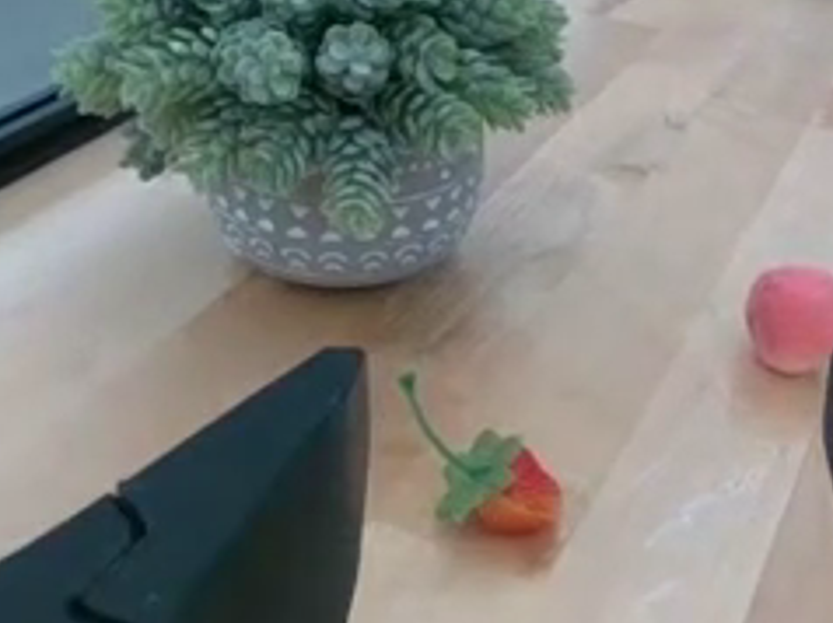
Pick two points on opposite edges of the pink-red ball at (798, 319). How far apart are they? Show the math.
Physical size ≈ 3.2 cm
Edges: (798, 267), (798, 372)
Size in the image = 372 - 267 = 105 px
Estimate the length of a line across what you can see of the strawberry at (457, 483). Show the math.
Physical size ≈ 2.5 cm
Edges: (437, 516), (491, 430)
Size in the image = sqrt((491 - 437)^2 + (516 - 430)^2) = 102 px
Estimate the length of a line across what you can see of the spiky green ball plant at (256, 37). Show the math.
Physical size ≈ 14.5 cm
Edges: (59, 60), (552, 3)
Size in the image = sqrt((552 - 59)^2 + (60 - 3)^2) = 496 px
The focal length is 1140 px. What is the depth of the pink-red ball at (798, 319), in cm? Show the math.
Depth = focal length * physical size / size in the image = 1140 * 3.2 / 105 = 34.7 cm
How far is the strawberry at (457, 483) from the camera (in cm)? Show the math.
Depth = focal length * physical size / size in the image = 1140 * 2.5 / 102 = 27.9 cm
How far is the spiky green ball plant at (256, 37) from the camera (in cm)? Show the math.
Depth = focal length * physical size / size in the image = 1140 * 14.5 / 496 = 33.3 cm
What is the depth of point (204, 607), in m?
0.064
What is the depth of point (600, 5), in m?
0.628
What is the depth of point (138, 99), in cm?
30.8
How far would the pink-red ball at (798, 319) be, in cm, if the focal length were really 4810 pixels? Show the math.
Depth = focal length * physical size / size in the image = 4810 * 3.2 / 105 = 146.6 cm
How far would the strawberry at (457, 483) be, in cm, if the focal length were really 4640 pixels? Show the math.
Depth = focal length * physical size / size in the image = 4640 * 2.5 / 102 = 113.7 cm
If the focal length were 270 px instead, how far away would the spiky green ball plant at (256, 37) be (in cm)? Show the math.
Depth = focal length * physical size / size in the image = 270 * 14.5 / 496 = 7.9 cm
